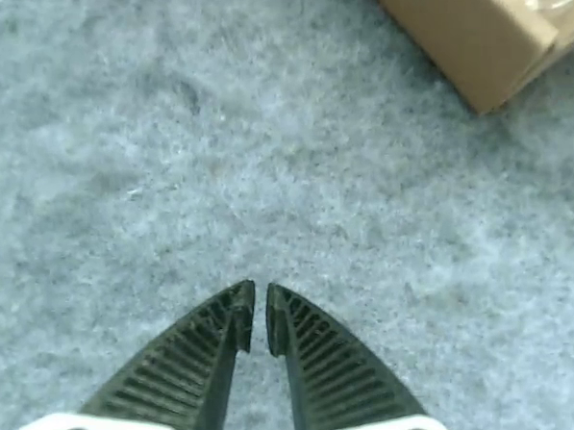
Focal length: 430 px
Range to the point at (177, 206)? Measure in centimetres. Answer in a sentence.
The point at (177, 206) has a depth from the camera of 14.4 centimetres.

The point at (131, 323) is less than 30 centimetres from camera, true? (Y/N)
Y

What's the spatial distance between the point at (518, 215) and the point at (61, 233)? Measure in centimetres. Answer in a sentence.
Taking depth into account, the point at (518, 215) and the point at (61, 233) are 14.8 centimetres apart.

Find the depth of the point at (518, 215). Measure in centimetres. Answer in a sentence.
The point at (518, 215) has a depth from the camera of 13.6 centimetres.

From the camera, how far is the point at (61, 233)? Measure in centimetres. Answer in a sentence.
The distance between the lens and the point at (61, 233) is 14.5 centimetres.

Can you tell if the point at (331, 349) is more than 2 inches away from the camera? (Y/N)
Y

